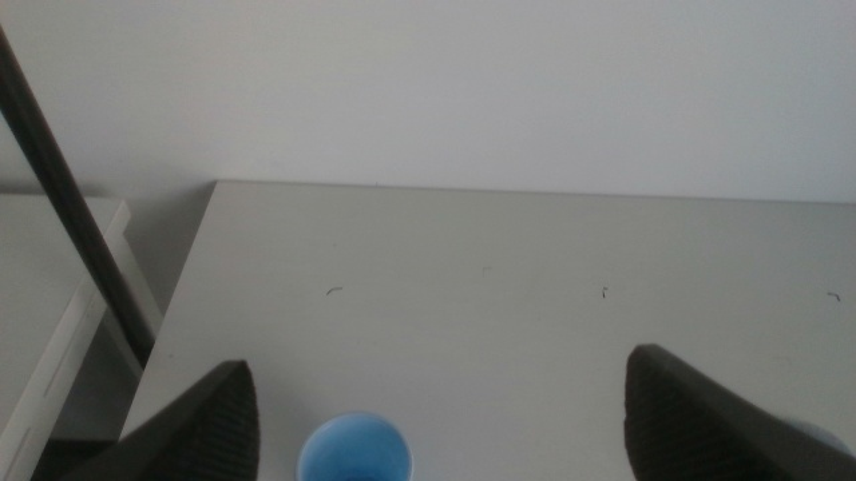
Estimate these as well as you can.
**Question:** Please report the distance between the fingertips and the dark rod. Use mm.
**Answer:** 395 mm

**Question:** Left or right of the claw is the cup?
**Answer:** Left

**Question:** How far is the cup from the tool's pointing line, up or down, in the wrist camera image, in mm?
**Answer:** 206 mm down

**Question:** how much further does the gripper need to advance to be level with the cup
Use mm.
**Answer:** 230 mm

